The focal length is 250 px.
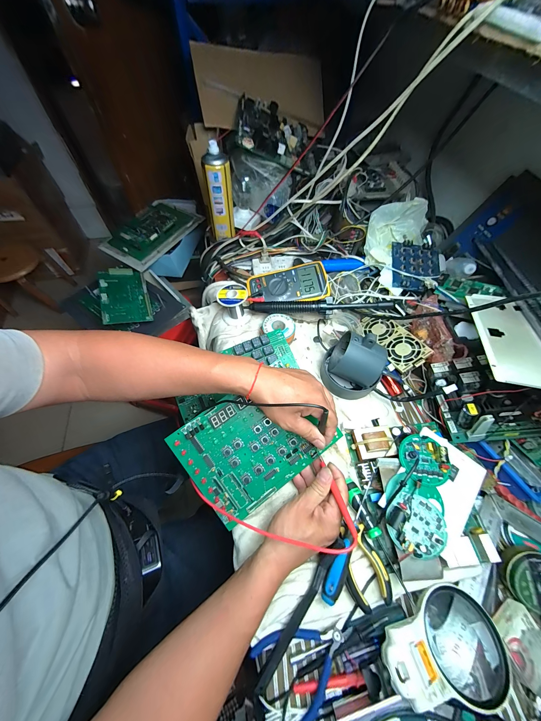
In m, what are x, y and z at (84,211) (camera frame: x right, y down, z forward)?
(-1.094, -0.879, 1.454)

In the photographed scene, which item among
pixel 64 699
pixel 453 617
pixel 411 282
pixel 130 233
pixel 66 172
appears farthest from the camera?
pixel 66 172

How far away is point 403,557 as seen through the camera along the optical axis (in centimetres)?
31.4

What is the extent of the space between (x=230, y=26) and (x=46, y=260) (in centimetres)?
133.0

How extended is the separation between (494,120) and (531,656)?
2.854 ft

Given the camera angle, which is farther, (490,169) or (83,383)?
(490,169)

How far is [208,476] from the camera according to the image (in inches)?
13.88

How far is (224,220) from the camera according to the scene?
2.144 ft

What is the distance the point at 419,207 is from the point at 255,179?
42.4 cm

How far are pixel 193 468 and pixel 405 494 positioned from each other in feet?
0.985

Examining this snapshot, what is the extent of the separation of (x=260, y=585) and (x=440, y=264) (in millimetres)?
672

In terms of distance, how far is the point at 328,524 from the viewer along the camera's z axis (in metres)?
0.302

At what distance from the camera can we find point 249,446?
0.365m

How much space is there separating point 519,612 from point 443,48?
27.87 inches

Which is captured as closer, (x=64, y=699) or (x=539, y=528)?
(x=64, y=699)

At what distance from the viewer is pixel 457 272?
503mm

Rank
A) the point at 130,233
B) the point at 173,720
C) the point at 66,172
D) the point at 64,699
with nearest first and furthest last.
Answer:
the point at 173,720, the point at 64,699, the point at 130,233, the point at 66,172

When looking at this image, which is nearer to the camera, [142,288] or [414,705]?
[414,705]

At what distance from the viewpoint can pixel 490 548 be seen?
321 mm

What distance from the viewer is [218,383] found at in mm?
308

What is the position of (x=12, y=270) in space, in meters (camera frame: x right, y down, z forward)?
(-1.182, -0.415, 1.131)

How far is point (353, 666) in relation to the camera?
11.26 inches

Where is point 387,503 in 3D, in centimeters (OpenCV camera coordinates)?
(16.4, 20.0, 34.6)
